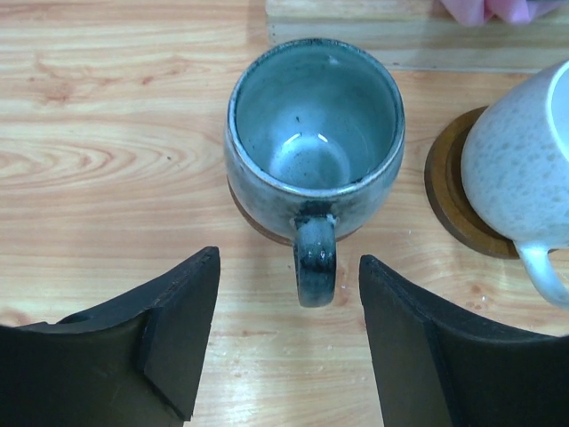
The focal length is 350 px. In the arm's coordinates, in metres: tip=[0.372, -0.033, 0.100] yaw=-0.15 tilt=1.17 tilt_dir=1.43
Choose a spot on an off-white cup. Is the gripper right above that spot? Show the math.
Off-white cup: at (521, 169)
Going straight down, the gripper lands at: (288, 262)
Gap right in the picture ≈ 0.111 m
Gap up in the picture ≈ 0.047 m
Picture right, in the arm's axes = (cos(yaw), sin(yaw)) = (cos(-0.15), sin(-0.15)) = (0.989, -0.149)
Picture up, in the arm's axes = (-sin(yaw), cos(yaw)) = (0.149, 0.989)
Move = gap right × picture right + gap up × picture up = 0.111 × (0.989, -0.149) + 0.047 × (0.149, 0.989) = (0.117, 0.030) m
Target = tip + move = (0.372, -0.033) + (0.117, 0.030) = (0.489, -0.003) m
Distance to move = √(0.117² + 0.030²) = 0.121 m
Lined up (within 0.02 m)? 0.121 ≥ 0.02, so no
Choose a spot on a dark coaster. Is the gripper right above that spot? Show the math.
Dark coaster: at (449, 191)
Going straight down, the gripper lands at: (288, 262)
Gap right in the picture ≈ 0.105 m
Gap up in the picture ≈ 0.060 m
Picture right, in the arm's axes = (cos(yaw), sin(yaw)) = (cos(-0.15), sin(-0.15)) = (0.989, -0.149)
Picture up, in the arm's axes = (-sin(yaw), cos(yaw)) = (0.149, 0.989)
Move = gap right × picture right + gap up × picture up = 0.105 × (0.989, -0.149) + 0.060 × (0.149, 0.989) = (0.113, 0.044) m
Target = tip + move = (0.372, -0.033) + (0.113, 0.044) = (0.485, 0.011) m
Distance to move = √(0.113² + 0.044²) = 0.121 m
Lined up (within 0.02 m)? 0.121 ≥ 0.02, so no
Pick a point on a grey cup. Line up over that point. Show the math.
Grey cup: at (311, 133)
Going straight down, the gripper lands at: (288, 262)
Gap right in the picture ≈ 0.012 m
Gap up in the picture ≈ 0.095 m
Picture right, in the arm's axes = (cos(yaw), sin(yaw)) = (cos(-0.15), sin(-0.15)) = (0.989, -0.149)
Picture up, in the arm's axes = (-sin(yaw), cos(yaw)) = (0.149, 0.989)
Move = gap right × picture right + gap up × picture up = 0.012 × (0.989, -0.149) + 0.095 × (0.149, 0.989) = (0.026, 0.092) m
Target = tip + move = (0.372, -0.033) + (0.026, 0.092) = (0.398, 0.059) m
Distance to move = √(0.026² + 0.092²) = 0.096 m
Already lined up (within 0.02 m)? 0.096 ≥ 0.02, so no
